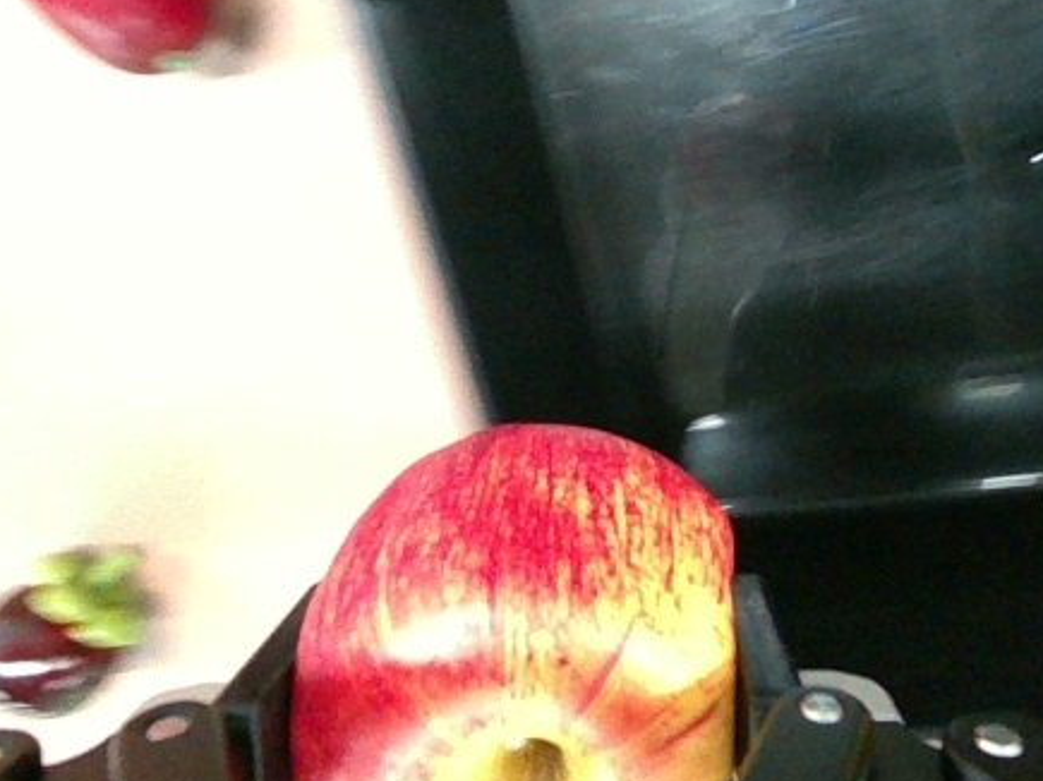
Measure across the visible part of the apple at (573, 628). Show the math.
Actual size ≈ 6.1 cm
Edges: (303, 628), (734, 628)
Size in pixels = 734 - 303 = 431 px
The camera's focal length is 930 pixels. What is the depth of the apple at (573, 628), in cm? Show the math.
Distance = focal length · actual size / size in pixels = 930 · 6.1 / 431 = 13.2 cm
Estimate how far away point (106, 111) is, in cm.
34.1
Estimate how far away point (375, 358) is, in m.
0.352
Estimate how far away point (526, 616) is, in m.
0.123
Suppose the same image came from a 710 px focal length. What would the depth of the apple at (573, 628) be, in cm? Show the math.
Distance = focal length · actual size / size in pixels = 710 · 6.1 / 431 = 10.0 cm
